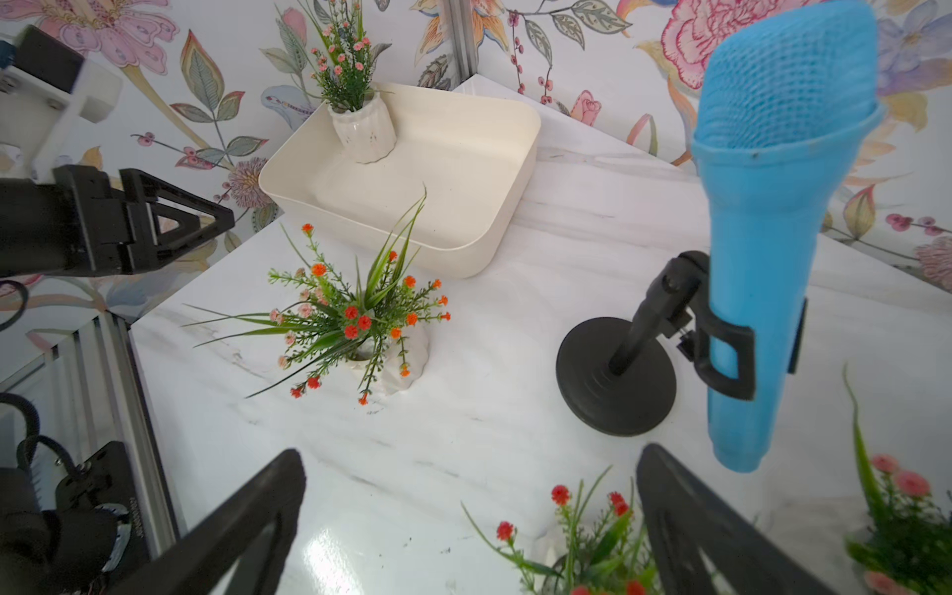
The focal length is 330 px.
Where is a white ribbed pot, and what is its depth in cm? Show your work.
Location: (363, 130)
Opposite edges: (340, 141), (391, 120)
Apparent span = sqrt((391 - 340)**2 + (141 - 120)**2) = 55 px
Physical span ~ 8.6 cm
Distance from the camera = focal length * physical span / apparent span = 330 * 8.6 / 55 = 51.6 cm
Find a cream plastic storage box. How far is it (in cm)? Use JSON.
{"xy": [464, 251], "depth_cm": 36.3}
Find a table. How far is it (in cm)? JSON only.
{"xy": [330, 559], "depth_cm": 30.6}
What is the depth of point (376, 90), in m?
0.520
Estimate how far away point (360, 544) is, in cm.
30.9
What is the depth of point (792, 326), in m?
0.149
